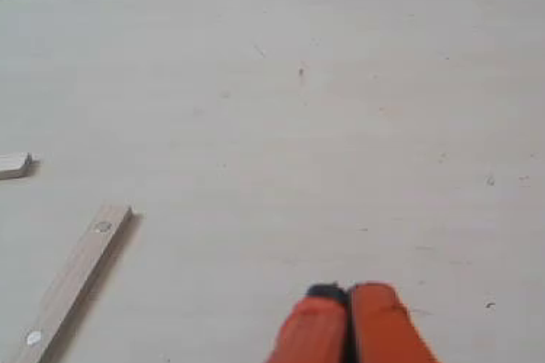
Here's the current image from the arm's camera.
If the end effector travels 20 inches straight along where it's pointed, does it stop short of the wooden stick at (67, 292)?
No.
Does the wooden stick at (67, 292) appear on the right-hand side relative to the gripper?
No.
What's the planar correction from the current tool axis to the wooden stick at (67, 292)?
5.6 inches left, 4.9 inches down.
